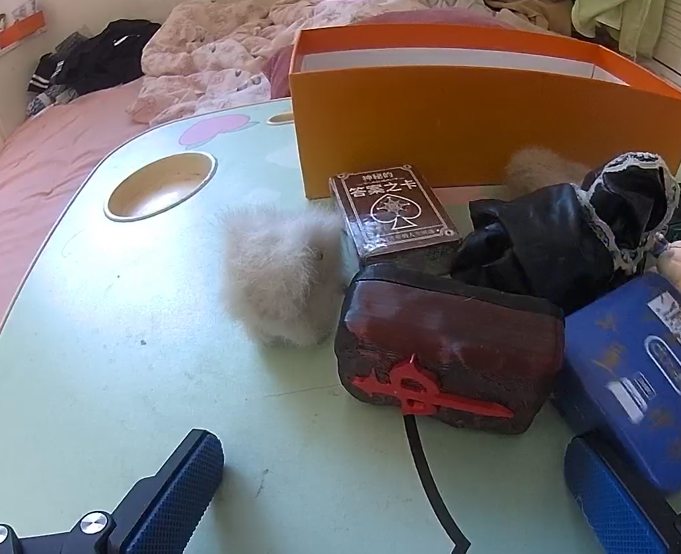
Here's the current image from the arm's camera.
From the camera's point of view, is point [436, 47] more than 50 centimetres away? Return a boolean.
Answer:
False
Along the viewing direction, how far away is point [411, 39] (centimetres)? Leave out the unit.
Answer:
24.6
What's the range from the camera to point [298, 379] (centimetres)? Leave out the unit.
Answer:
13.1
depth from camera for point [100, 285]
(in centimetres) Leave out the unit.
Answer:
17.8
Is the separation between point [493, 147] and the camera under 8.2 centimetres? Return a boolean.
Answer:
False
